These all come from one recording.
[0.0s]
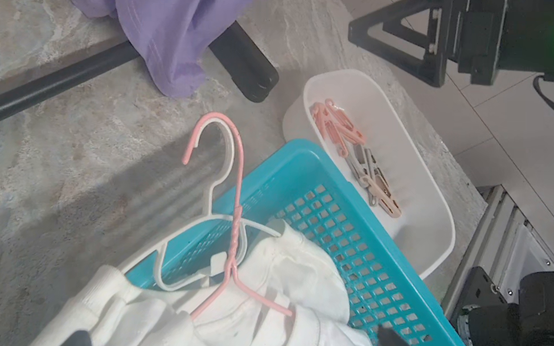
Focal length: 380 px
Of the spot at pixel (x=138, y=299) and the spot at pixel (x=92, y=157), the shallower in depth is the spot at pixel (x=138, y=299).
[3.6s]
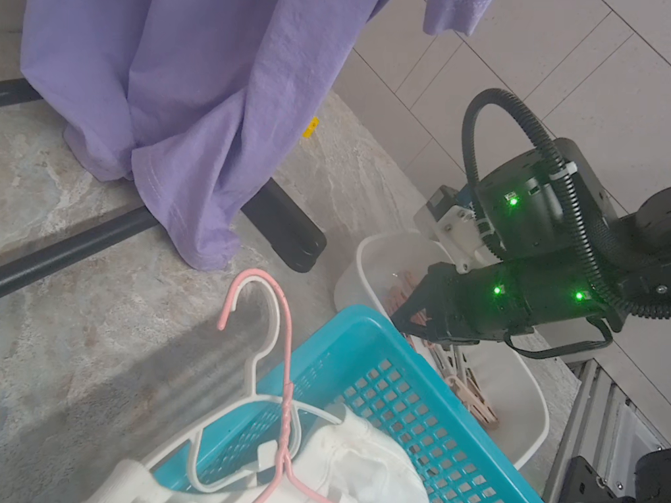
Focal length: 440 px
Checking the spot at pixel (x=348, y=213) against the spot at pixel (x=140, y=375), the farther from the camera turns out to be the spot at pixel (x=348, y=213).
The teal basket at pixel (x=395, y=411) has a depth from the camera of 35.6 cm.
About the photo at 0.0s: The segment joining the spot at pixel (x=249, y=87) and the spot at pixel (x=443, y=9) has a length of 24.4 cm.
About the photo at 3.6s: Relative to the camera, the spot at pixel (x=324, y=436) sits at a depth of 29.5 cm.
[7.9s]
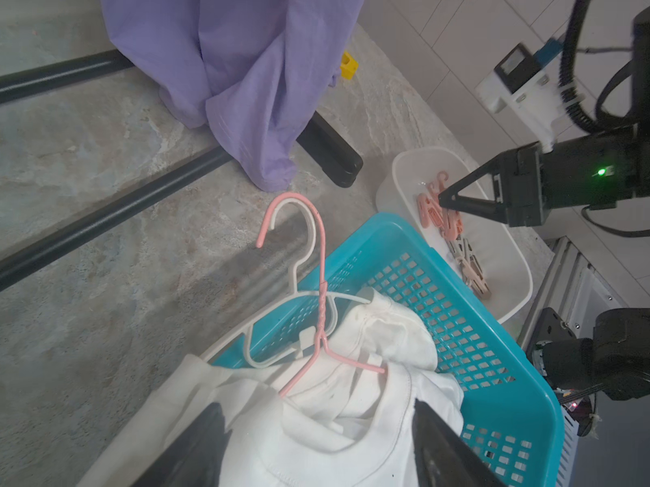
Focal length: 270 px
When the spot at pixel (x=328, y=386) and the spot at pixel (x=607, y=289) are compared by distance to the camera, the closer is the spot at pixel (x=328, y=386).
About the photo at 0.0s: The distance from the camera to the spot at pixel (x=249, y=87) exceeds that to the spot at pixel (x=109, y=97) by 10.1 cm.
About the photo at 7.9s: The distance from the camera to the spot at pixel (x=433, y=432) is 7.3 cm.
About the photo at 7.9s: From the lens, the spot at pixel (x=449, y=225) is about 44.6 cm away.
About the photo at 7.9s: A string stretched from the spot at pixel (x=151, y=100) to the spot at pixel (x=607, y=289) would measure 88.1 cm.
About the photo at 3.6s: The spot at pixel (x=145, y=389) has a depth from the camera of 31.1 cm.
